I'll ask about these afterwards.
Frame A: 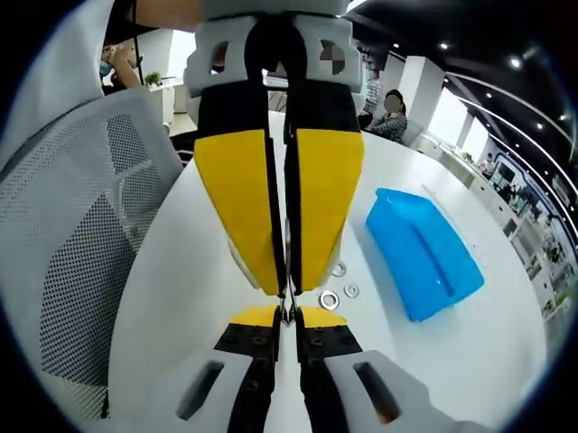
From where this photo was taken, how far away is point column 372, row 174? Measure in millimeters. 386 millimeters from the camera.
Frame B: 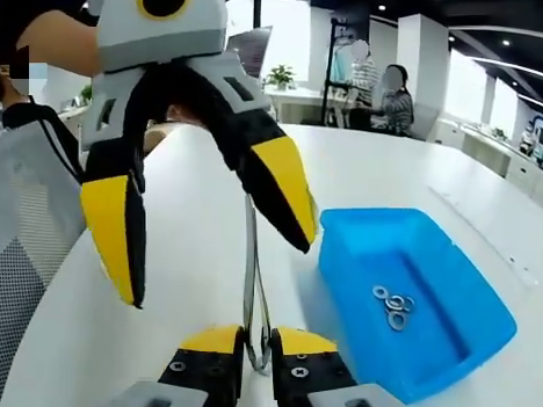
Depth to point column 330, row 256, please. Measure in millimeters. That's 194 millimeters.
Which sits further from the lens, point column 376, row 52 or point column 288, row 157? That would be point column 376, row 52.
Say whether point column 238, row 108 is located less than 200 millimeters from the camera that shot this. yes
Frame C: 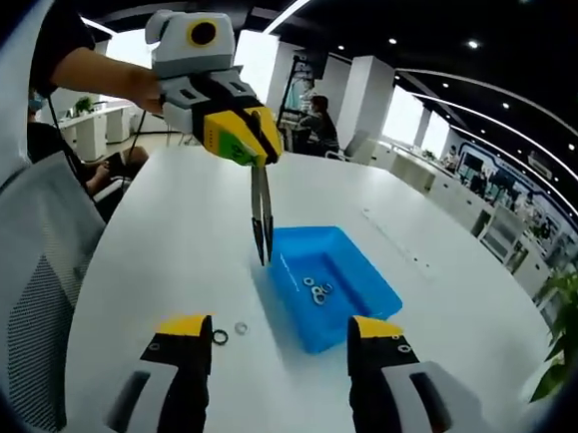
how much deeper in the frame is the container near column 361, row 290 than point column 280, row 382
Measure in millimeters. By about 112 millimeters.
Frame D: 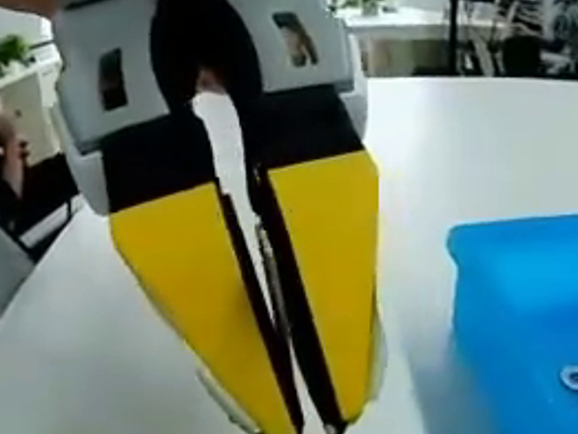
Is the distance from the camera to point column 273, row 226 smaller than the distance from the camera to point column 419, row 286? yes
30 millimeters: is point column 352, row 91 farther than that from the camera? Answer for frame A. yes
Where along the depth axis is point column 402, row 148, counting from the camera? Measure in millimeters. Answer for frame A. About 741 millimeters from the camera.
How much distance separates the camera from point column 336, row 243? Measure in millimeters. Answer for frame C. It's roughly 324 millimeters from the lens.
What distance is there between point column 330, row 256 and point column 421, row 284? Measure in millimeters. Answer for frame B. About 104 millimeters.
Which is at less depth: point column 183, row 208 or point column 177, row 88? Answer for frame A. That's point column 183, row 208.
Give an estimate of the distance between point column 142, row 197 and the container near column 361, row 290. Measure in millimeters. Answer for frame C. I get 438 millimeters.
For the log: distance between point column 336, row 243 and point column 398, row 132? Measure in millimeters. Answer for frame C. I'd say 5658 millimeters.
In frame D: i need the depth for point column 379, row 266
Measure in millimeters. 270 millimeters or so.
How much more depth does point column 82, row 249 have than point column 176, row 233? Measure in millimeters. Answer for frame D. Roughly 250 millimeters.
